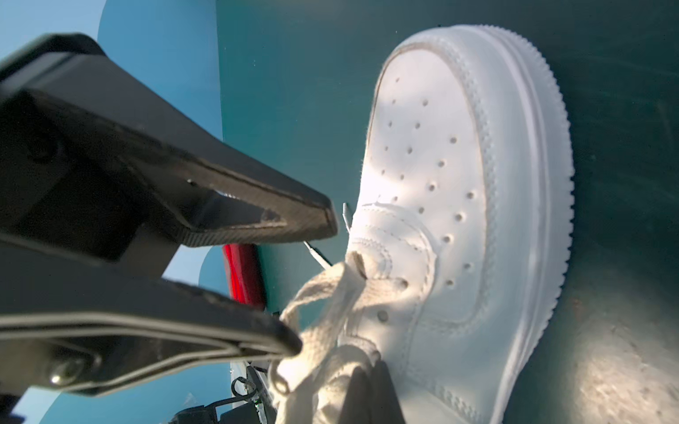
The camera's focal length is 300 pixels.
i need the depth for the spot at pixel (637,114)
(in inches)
About 3.4 inches
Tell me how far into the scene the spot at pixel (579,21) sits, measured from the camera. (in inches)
About 3.9 inches
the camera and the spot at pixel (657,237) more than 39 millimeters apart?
Yes
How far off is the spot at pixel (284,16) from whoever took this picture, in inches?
About 12.8 inches
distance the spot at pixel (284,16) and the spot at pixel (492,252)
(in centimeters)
About 33.5 centimeters
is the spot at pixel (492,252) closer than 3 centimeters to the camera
No
